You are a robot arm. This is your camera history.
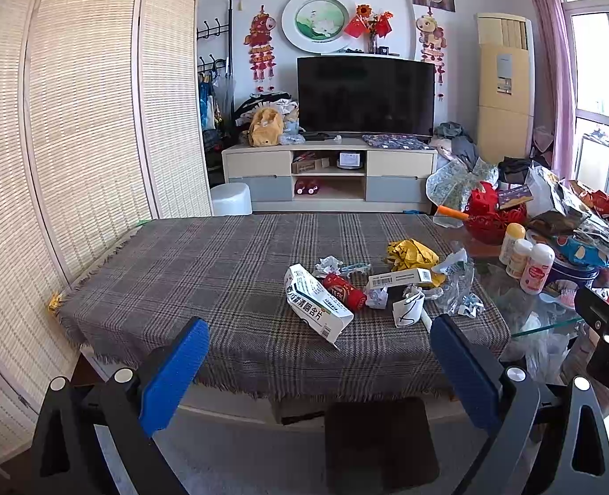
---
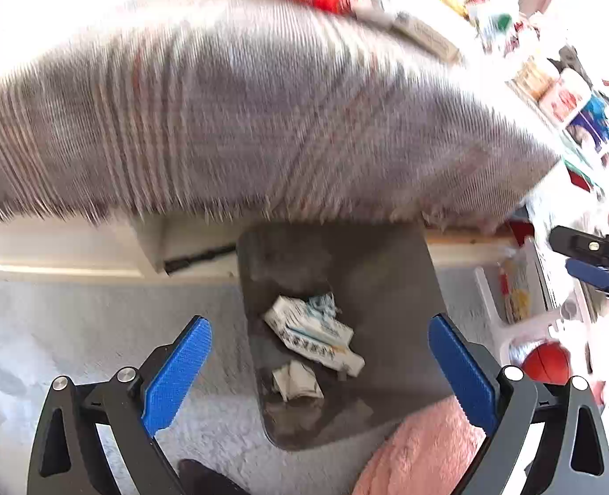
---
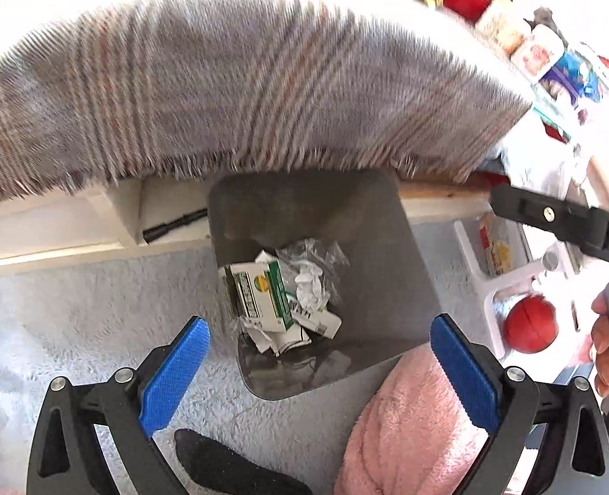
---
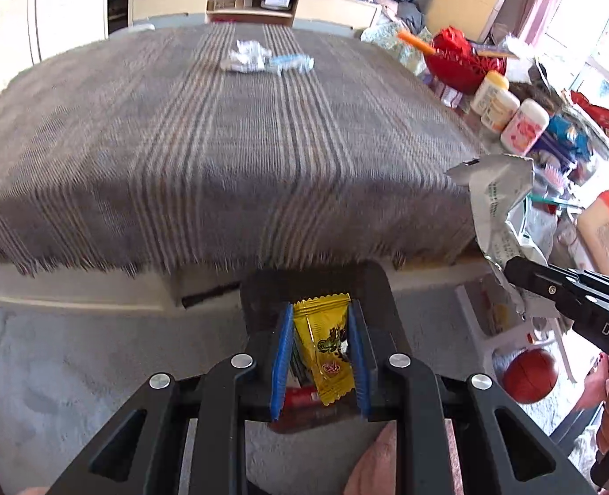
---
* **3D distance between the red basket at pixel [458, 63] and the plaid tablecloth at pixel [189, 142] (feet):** 1.8
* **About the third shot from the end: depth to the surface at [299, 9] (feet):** 0.5
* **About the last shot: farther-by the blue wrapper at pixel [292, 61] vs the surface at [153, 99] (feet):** 0.2
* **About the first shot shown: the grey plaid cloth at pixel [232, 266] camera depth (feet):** 2.0
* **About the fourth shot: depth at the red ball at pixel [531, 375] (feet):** 1.4
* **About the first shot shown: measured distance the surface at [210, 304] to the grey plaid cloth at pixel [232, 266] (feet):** 0.4
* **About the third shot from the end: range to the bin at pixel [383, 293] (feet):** 1.1
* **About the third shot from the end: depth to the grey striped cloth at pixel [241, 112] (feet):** 0.4
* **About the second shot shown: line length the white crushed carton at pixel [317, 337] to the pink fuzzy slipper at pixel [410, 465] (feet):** 0.8
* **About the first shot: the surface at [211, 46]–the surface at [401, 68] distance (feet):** 5.2
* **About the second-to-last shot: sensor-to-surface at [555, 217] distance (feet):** 0.3
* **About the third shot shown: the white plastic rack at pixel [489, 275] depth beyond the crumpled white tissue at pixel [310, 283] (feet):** 0.6
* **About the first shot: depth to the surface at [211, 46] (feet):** 5.8
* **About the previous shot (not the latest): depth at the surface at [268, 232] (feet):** 1.2
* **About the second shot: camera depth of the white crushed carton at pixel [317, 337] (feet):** 1.3
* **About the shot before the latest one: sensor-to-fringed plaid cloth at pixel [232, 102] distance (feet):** 0.5
